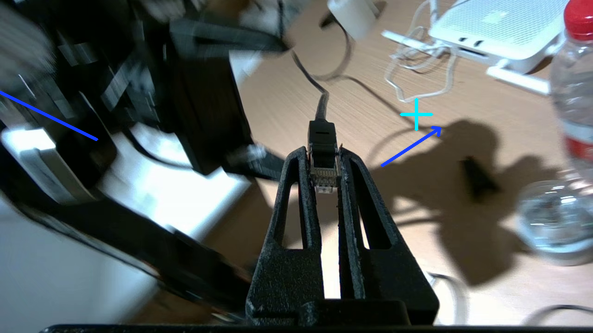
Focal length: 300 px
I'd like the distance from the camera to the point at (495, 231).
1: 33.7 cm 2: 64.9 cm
1
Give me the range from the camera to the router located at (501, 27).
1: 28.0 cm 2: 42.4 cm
2
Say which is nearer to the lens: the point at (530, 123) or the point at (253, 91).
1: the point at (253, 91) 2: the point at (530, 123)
2
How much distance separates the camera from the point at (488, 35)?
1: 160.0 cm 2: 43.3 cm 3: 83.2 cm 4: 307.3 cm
2
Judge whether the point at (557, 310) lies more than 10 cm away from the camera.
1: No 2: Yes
2
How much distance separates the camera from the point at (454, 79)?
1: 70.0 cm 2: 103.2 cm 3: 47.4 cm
3
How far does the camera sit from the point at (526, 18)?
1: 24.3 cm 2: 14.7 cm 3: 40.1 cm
3
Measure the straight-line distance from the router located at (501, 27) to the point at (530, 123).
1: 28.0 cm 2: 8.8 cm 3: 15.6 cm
3
